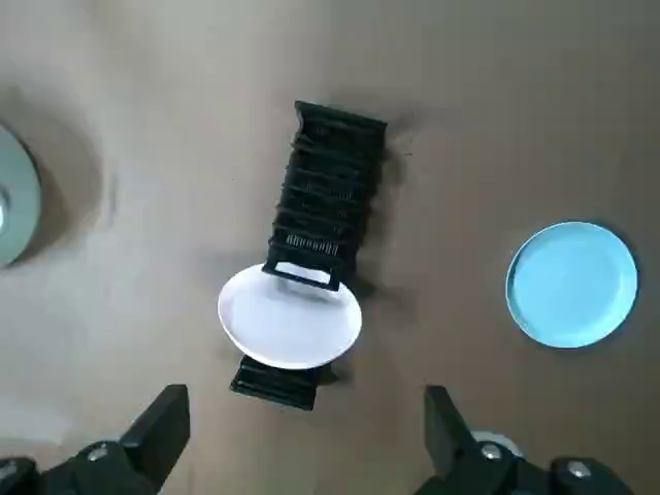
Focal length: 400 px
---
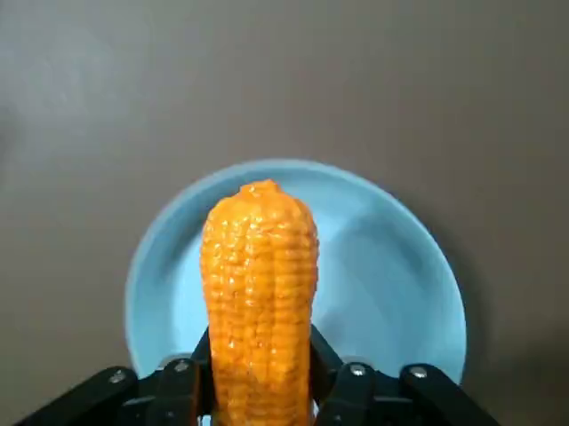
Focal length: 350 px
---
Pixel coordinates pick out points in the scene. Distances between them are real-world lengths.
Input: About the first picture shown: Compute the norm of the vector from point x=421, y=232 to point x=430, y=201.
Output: Point x=421, y=232 and point x=430, y=201 are 4.7 cm apart.
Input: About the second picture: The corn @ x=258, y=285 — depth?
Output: In camera coordinates, the corn @ x=258, y=285 has a depth of 11.5 cm.
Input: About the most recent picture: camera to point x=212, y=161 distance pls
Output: Point x=212, y=161 has a depth from the camera of 20.0 cm.
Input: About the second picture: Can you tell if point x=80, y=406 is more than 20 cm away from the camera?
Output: No
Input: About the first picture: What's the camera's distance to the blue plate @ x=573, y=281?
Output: Seen from the camera, the blue plate @ x=573, y=281 lies at a depth of 58.0 cm.
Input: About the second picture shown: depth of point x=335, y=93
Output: The camera sees point x=335, y=93 at a depth of 18.5 cm.
